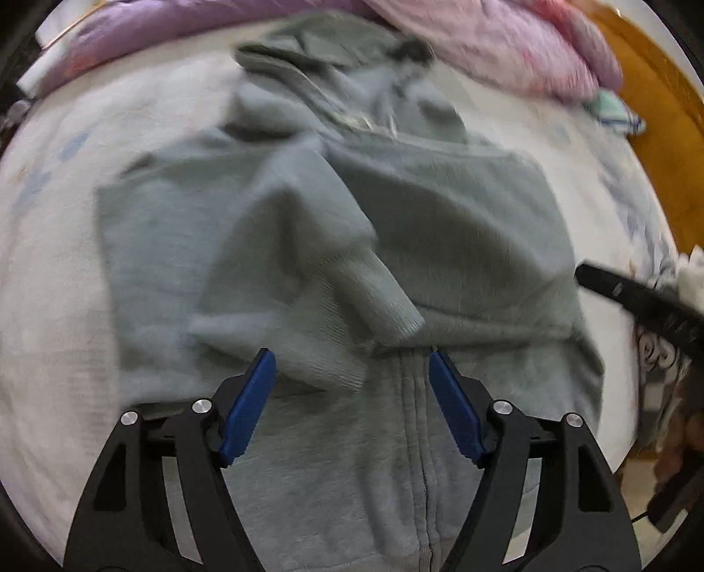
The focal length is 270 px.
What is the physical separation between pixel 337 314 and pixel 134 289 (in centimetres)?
15.8

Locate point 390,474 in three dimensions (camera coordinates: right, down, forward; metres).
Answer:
(0.030, 0.135, 0.161)

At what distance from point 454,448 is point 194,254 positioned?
24.7 centimetres

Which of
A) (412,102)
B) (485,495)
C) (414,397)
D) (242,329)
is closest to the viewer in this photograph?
(485,495)

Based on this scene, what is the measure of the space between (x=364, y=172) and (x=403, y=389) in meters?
0.153

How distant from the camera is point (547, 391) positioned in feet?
0.662

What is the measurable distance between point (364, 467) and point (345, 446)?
0.023 meters

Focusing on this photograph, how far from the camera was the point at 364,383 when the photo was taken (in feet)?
0.572

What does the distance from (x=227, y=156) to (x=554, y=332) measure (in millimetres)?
338

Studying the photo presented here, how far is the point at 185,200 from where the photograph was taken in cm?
18.4

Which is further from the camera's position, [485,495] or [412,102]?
[412,102]

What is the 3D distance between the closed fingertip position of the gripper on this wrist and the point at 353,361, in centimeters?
2.6

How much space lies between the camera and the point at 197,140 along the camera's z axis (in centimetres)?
20.0

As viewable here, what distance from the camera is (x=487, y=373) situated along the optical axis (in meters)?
0.193

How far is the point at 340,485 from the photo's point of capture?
0.501ft

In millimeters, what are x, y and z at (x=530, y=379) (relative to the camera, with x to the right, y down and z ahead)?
(169, 85, 201)

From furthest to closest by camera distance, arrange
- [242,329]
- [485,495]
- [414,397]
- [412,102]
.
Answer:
[412,102]
[414,397]
[242,329]
[485,495]

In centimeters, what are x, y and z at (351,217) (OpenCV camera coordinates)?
(0.1, -3.9, 14.7)

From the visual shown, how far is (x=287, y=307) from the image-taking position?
15.9cm

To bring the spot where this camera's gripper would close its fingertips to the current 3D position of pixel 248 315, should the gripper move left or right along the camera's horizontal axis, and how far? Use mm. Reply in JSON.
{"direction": "left", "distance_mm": 61}

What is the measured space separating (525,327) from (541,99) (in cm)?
59.2

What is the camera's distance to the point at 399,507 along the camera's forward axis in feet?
0.505

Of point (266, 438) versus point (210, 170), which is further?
point (210, 170)

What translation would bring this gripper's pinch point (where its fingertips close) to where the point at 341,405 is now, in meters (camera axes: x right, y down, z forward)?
(-0.005, 0.043, 0.038)

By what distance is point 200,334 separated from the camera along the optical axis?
6.03 inches

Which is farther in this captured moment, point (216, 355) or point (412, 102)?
point (412, 102)

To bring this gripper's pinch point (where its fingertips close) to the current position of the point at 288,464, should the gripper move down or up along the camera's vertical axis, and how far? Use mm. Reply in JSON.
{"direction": "down", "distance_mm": 83}
